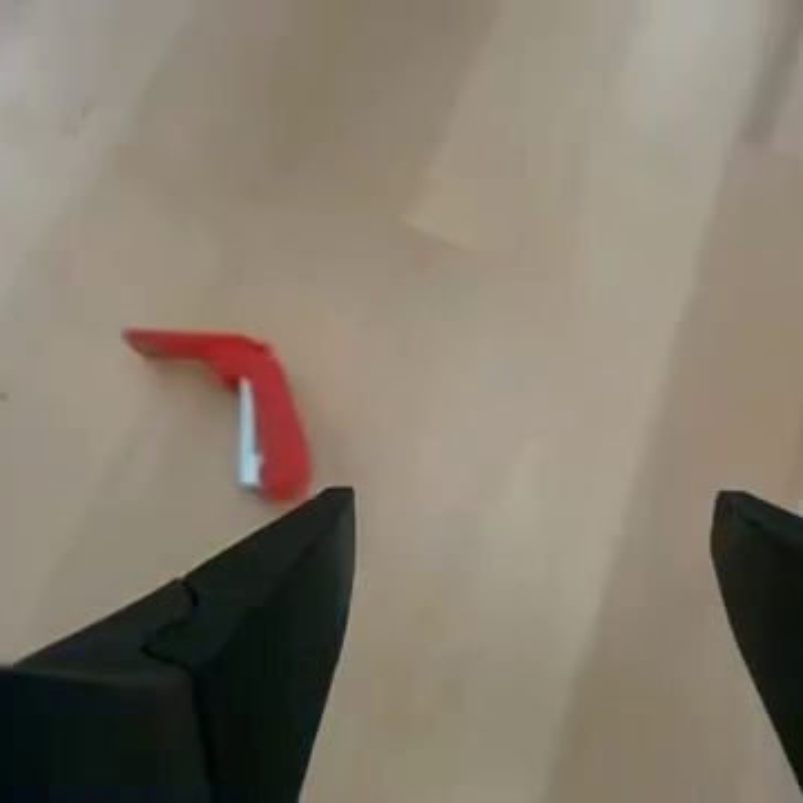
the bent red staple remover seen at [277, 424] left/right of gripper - Left.
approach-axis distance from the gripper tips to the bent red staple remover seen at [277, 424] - 3.2 in.
